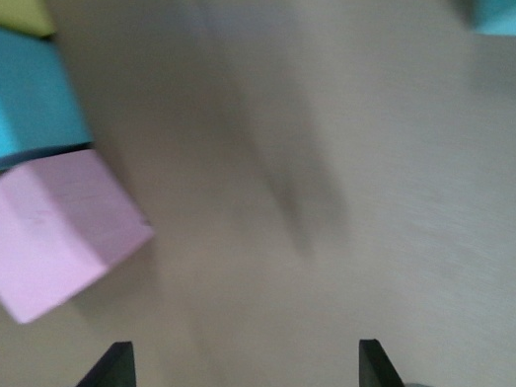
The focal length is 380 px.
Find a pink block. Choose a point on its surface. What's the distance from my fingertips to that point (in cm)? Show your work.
Where the fingertips would meet: pixel (247, 345), depth ≈ 16.4 cm
Pink block: pixel (56, 221), depth ≈ 18.1 cm
Forward = object depth - fingertip depth = 18.1 - 16.4 = 1.7 cm
Right of the fingertips ≈ -9.2 cm
Down from the fingertips ≈ -5.2 cm
Total distance = √(forward² + right² + down²) = √(1.7² + (-9.2)² + (-5.2)²) = 10.7 cm
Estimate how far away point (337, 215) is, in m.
0.219
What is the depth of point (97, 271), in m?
0.186
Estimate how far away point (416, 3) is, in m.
0.187
